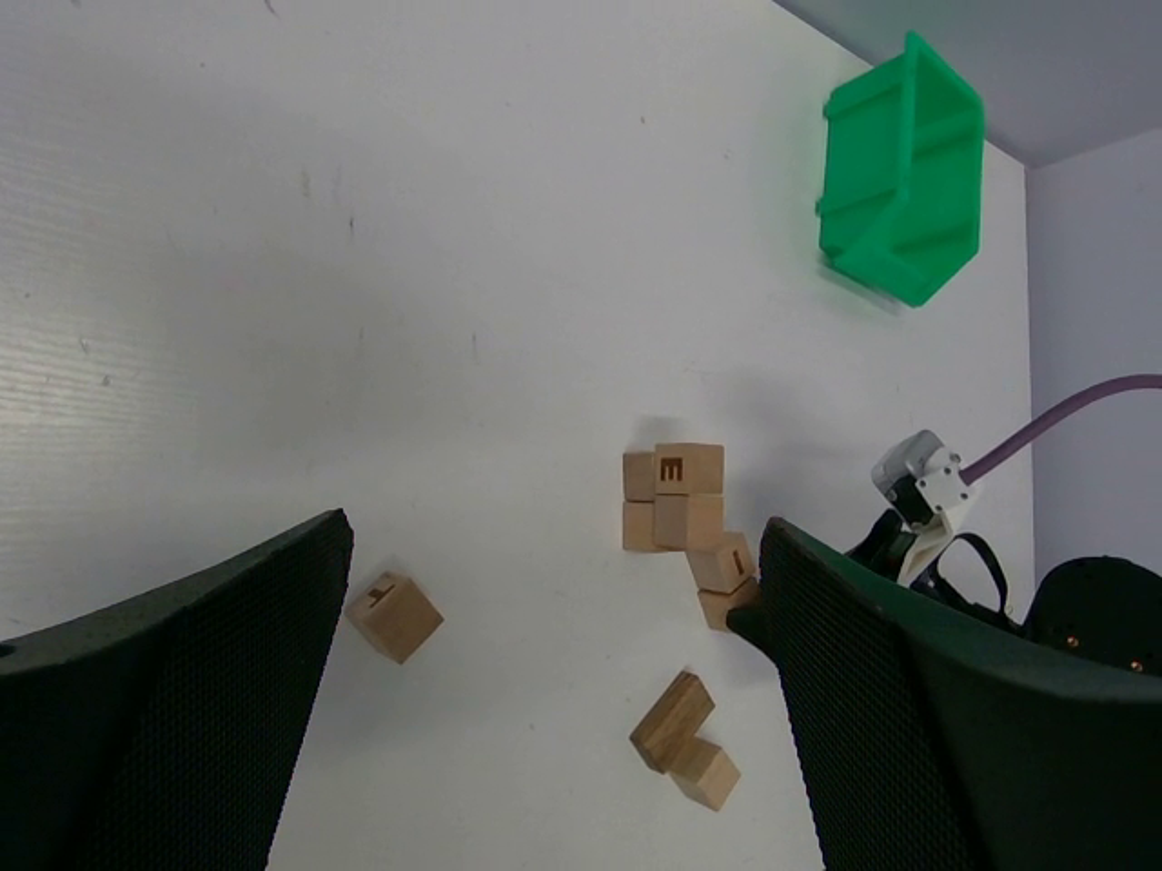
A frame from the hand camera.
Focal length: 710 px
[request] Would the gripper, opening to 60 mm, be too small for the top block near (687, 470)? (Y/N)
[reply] N
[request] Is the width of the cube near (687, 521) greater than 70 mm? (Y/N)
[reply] N
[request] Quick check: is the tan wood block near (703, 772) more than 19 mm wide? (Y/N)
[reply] Y
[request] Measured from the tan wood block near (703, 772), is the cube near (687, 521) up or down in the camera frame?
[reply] up
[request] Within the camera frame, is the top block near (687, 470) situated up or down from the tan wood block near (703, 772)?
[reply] up
